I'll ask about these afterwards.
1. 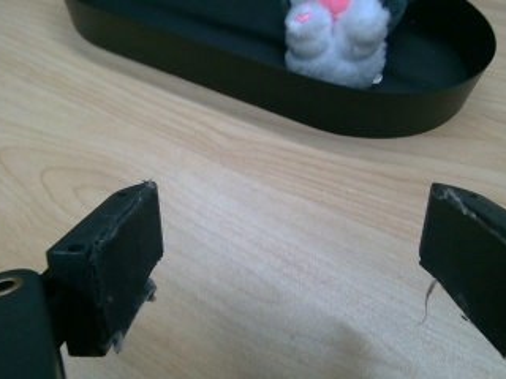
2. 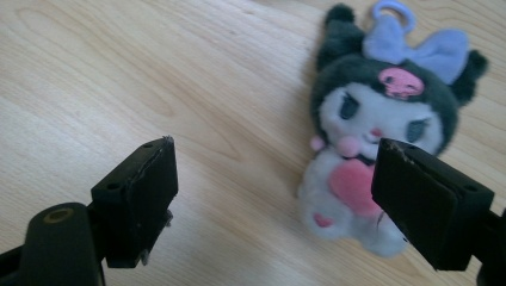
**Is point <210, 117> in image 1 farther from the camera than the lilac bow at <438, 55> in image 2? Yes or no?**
yes

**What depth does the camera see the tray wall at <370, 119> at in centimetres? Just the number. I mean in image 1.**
17.2

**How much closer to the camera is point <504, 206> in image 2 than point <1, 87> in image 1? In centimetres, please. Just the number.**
2.7

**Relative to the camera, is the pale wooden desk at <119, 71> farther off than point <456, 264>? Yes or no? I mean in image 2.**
yes

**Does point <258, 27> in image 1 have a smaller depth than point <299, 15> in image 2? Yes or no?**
no

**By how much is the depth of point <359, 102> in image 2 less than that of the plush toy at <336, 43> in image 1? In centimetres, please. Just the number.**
4.7

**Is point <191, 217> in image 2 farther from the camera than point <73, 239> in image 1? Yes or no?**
yes

